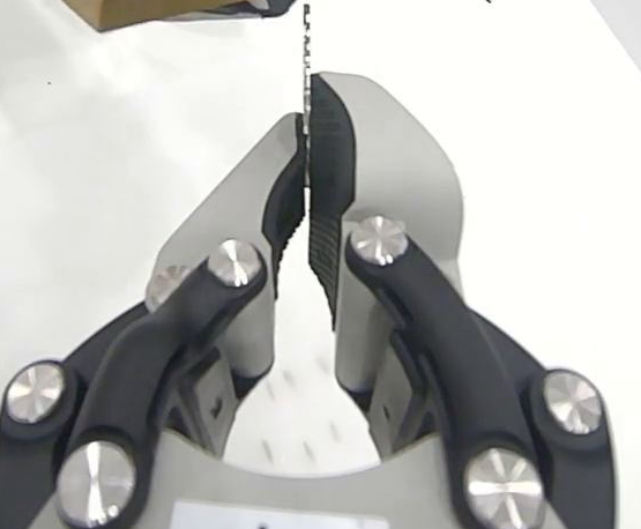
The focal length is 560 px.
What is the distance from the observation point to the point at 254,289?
0.09 metres

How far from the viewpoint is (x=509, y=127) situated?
0.34 meters

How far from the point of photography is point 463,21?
13.73 inches

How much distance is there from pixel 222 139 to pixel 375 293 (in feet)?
0.69

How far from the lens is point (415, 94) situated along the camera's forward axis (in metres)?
0.33

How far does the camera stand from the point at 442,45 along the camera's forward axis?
13.35 inches

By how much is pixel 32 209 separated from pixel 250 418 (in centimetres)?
13.5

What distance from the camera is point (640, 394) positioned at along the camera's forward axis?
331mm

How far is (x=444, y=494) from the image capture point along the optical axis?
0.07 metres

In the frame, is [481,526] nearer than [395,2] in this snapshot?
Yes

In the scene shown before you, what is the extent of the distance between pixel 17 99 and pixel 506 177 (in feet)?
0.90

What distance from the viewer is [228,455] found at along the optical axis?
0.834 feet

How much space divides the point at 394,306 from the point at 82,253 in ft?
0.66

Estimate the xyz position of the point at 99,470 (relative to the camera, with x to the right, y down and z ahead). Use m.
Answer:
(-0.025, 0.023, 0.068)

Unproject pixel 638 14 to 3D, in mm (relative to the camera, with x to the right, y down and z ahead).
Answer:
(967, -729, 1547)

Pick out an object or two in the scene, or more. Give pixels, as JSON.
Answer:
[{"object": "key", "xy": [307, 37]}]

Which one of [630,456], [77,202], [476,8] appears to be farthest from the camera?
[476,8]

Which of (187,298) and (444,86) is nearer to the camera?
(187,298)
